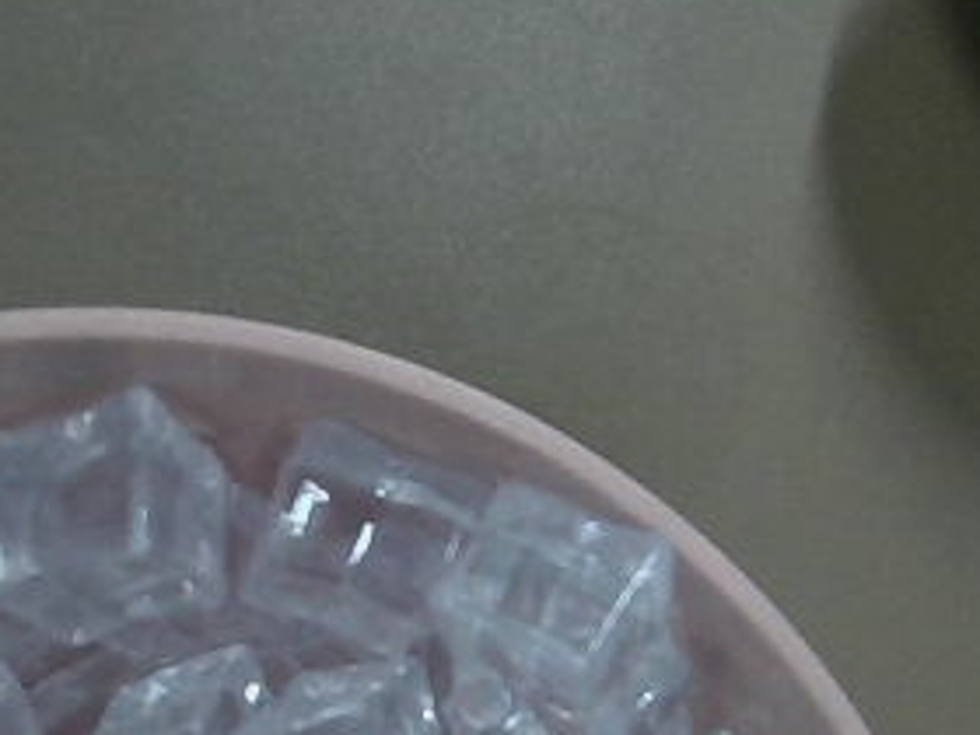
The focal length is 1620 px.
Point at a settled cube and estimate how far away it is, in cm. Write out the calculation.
Position in the image: (103, 498)
Endpoints: (68, 417), (125, 623)
Apparent size = √((125 − 68)² + (623 − 417)²) = 214 px
Real size ≈ 2.6 cm
Depth = focal length × real size ÷ apparent size = 1620 × 2.6 ÷ 214 = 19.7 cm
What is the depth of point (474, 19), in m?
0.28
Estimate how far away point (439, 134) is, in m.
0.28
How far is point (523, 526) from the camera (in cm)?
18.5
